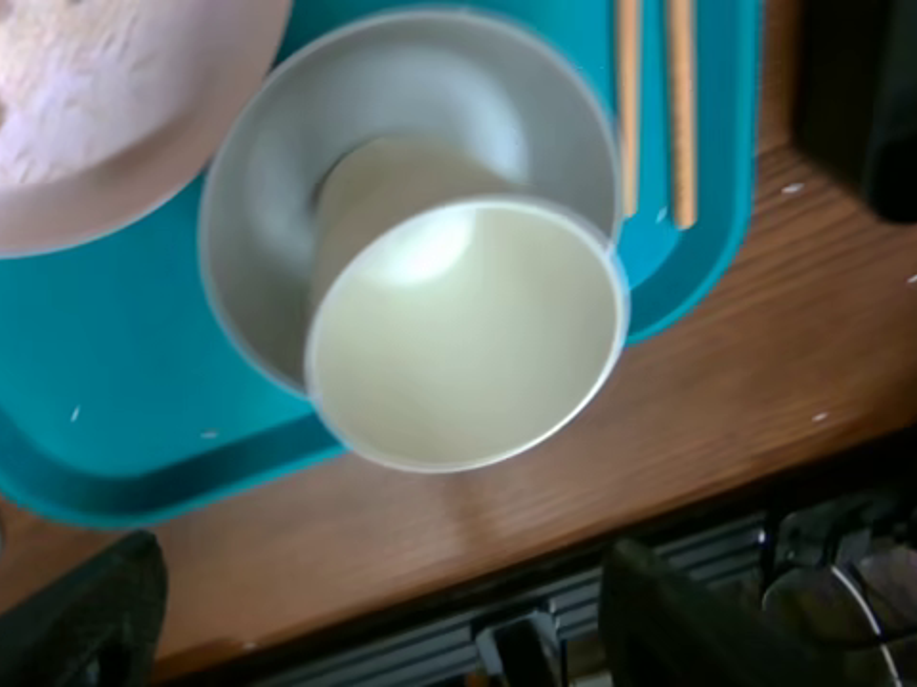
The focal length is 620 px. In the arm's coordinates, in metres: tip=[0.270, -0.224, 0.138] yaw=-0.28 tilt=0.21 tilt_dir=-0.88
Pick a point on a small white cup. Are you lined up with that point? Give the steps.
Small white cup: pixel (465, 333)
Spot straight below the gripper: (338, 356)
Error right in the image ≈ 0.036 m
Error up in the image ≈ -0.009 m (measured in the arm's xy plane; from this camera angle, the point appears above the landing spot)
Image right, in the arm's axes = (cos(yaw), sin(yaw)) = (cos(-0.28), sin(-0.28)) = (0.961, -0.276)
Image up, in the arm's axes = (-sin(yaw), cos(yaw)) = (0.276, 0.961)
Move = error right × image right + error up × image up = 0.036 × (0.961, -0.276) + (-0.009) × (0.276, 0.961) = (0.032, -0.019) m
New position = tip + move = (0.270, -0.224) + (0.032, -0.019) = (0.302, -0.243) m
Distance to move = √(0.032² + (-0.019)²) = 0.037 m
Lined up (within 0.02 m)? 0.037 ≥ 0.02, so no
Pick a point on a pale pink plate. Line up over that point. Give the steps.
Pale pink plate: pixel (4, 96)
Spot straight below the gripper: (338, 356)
Error right in the image ≈ -0.084 m
Error up in the image ≈ 0.045 m
Image right, in the arm's axes = (cos(yaw), sin(yaw)) = (cos(-0.28), sin(-0.28)) = (0.961, -0.276)
Image up, in the arm's axes = (-sin(yaw), cos(yaw)) = (0.276, 0.961)
Move = error right × image right + error up × image up = -0.084 × (0.961, -0.276) + 0.045 × (0.276, 0.961) = (-0.068, 0.066) m
New position = tip + move = (0.270, -0.224) + (-0.068, 0.066) = (0.202, -0.158) m
Distance to move = √((-0.068)² + 0.066²) = 0.095 m
Lined up to begin with (within 0.02 m)? 0.095 ≥ 0.02, so no
